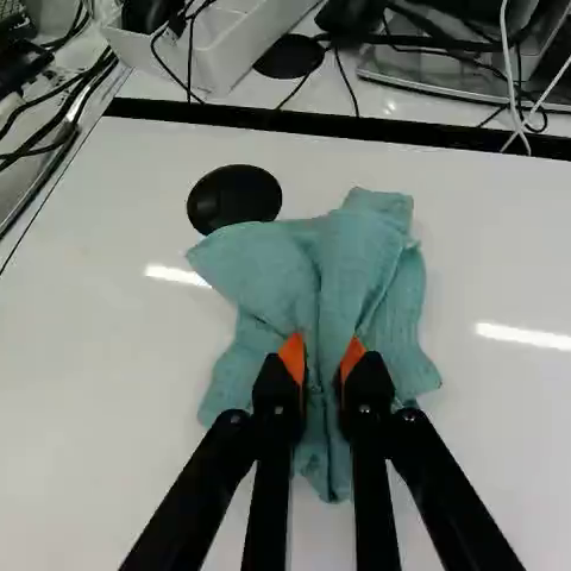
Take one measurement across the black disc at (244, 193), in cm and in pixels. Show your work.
Physical size ≈ 8.8 cm
Opposite edges: (187, 206), (280, 186)
Size in pixels = √((280 − 187)² + (206 − 186)²) = 95 px
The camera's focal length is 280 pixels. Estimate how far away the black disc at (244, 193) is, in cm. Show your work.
Distance from the camera = focal length × physical size / size in pixels = 280 × 8.8 / 95 = 25.9 cm
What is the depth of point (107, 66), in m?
0.404
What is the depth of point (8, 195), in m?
0.325
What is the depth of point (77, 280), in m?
0.236
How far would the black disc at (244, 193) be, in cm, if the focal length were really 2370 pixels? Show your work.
Distance from the camera = focal length × physical size / size in pixels = 2370 × 8.8 / 95 = 219.5 cm
